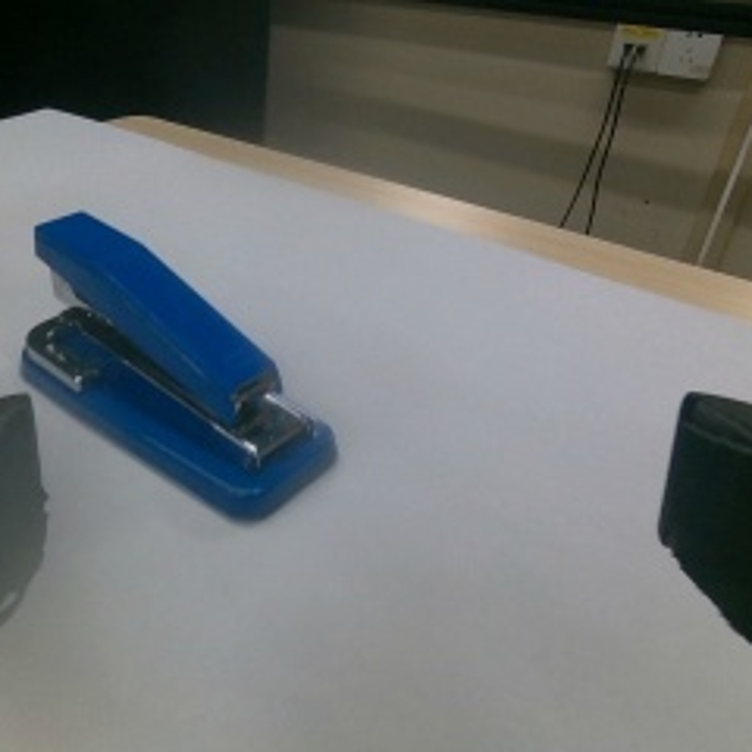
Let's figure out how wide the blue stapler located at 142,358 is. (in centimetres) About 5.7cm
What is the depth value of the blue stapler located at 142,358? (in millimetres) About 242mm
